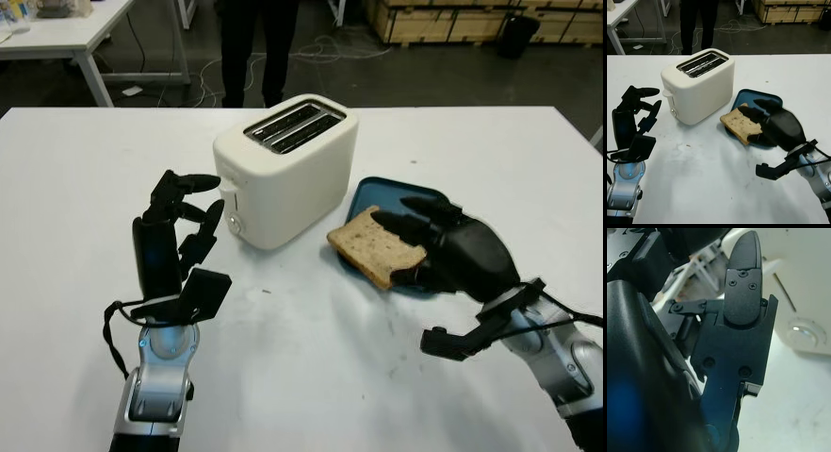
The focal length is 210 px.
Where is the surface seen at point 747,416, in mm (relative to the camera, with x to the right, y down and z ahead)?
(33, 89, 247)

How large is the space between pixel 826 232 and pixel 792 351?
6.29 inches

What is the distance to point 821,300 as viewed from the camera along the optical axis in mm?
183

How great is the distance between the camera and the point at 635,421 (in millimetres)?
52

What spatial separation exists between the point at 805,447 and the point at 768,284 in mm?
150

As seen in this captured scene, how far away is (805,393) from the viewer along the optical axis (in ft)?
0.74

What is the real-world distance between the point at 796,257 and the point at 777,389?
148mm

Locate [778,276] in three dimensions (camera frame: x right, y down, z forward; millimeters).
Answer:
(53, -56, 189)

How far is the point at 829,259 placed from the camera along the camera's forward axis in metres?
0.16

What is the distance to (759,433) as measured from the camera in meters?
0.22

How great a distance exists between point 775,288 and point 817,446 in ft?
0.47

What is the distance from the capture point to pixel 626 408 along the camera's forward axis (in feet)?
0.17

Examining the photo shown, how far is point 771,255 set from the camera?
0.18m

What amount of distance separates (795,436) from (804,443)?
11mm

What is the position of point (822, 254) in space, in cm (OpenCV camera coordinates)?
(7.5, -6.2, 15.7)

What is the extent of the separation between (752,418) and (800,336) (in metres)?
0.11

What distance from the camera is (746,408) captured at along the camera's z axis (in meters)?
0.26

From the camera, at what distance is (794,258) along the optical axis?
168 millimetres
